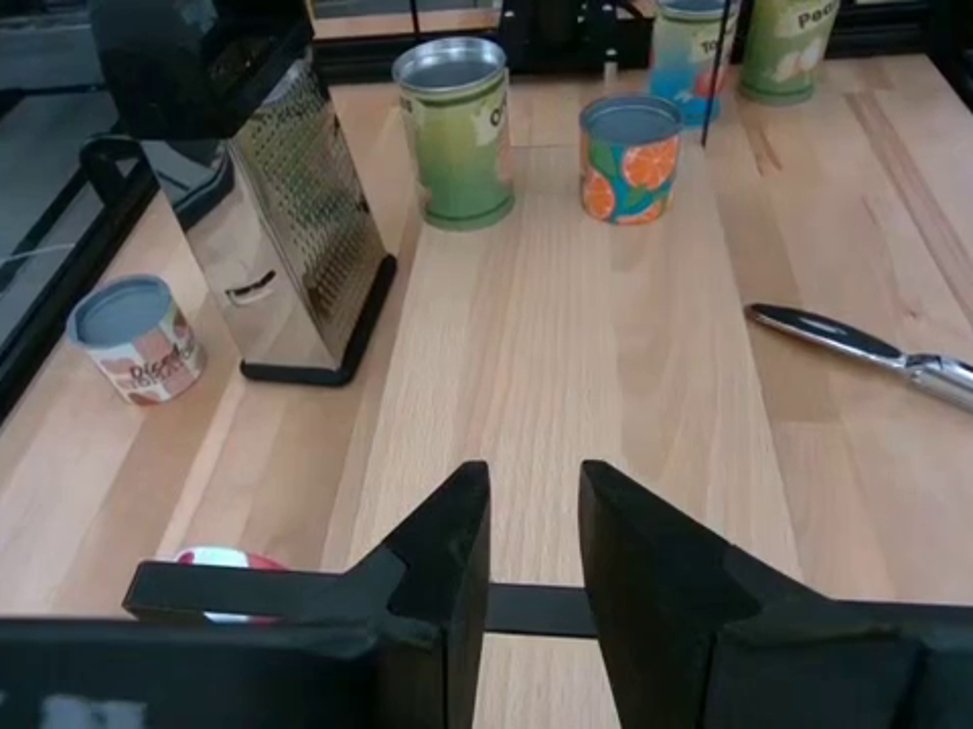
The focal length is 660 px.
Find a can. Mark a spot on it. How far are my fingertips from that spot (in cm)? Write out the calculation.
Where the fingertips would meet: at (530, 486), depth ≈ 11.0 cm
Can: at (453, 73), depth ≈ 39.0 cm
Ahead = object depth − fingertip depth = 39.0 − 11.0 = 28.0 cm
Right of the fingertips ≈ -2.0 cm
Down from the fingertips ≈ -19.6 cm
Distance = √(ahead² + right² + down²) = √(28.0² + (-2.0)² + (-19.6)²) = 34.2 cm
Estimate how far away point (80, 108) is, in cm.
268.9
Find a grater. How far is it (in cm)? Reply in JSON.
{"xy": [228, 114], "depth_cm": 29.5}
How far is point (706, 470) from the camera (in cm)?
30.7
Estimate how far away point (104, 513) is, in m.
0.377
